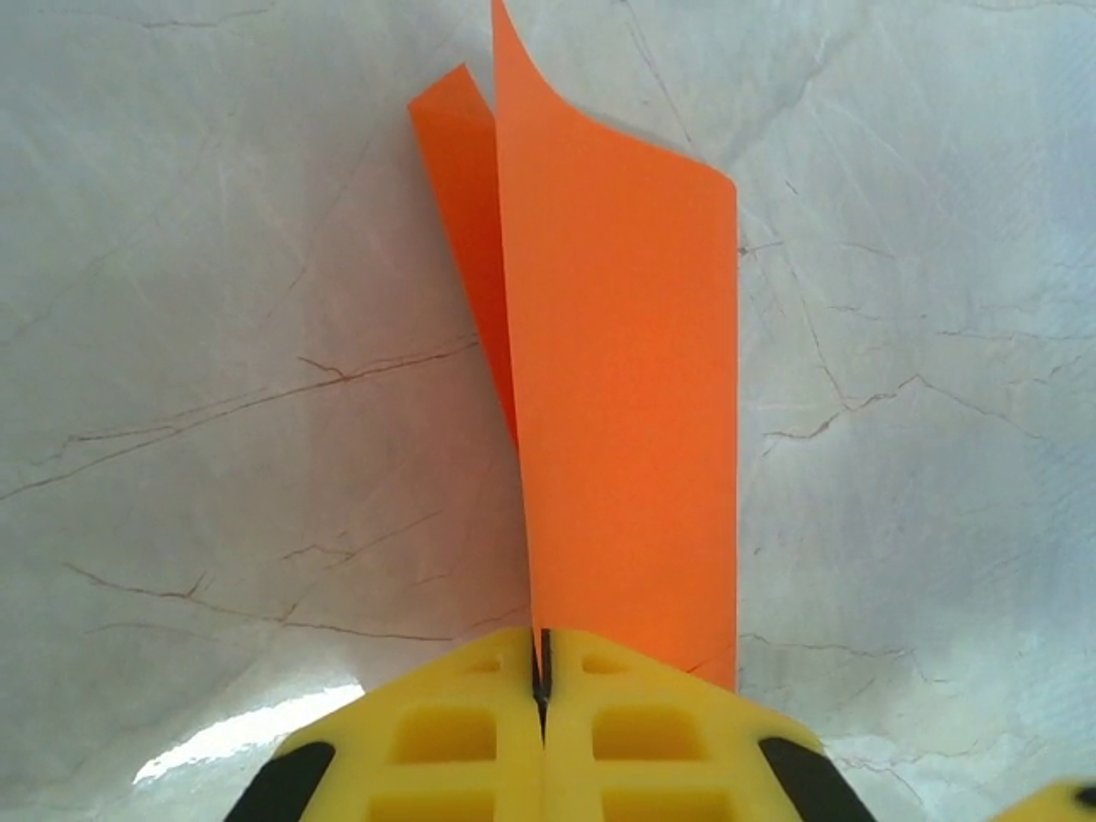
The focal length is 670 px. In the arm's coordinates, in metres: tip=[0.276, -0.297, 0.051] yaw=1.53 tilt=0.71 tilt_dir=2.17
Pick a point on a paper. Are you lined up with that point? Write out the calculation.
Paper: at (619, 235)
Going straight down, the gripper lands at: (437, 602)
Gap right in the image ≈ 0.038 m
Gap up in the image ≈ 0.068 m
Image right, in the arm's axes = (cos(yaw), sin(yaw)) = (cos(1.53), sin(1.53)) = (0.041, 0.999)
Image up, in the arm's axes = (-sin(yaw), cos(yaw)) = (-0.999, 0.041)
Move = gap right × image right + gap up × image up = 0.038 × (0.041, 0.999) + 0.068 × (-0.999, 0.041) = (-0.066, 0.041) m
New position = tip + move = (0.276, -0.297) + (-0.066, 0.041) = (0.210, -0.256) m
Distance to move = √((-0.066)² + 0.041²) = 0.078 m
Lined up (within 0.02 m)? 0.078 ≥ 0.02, so no
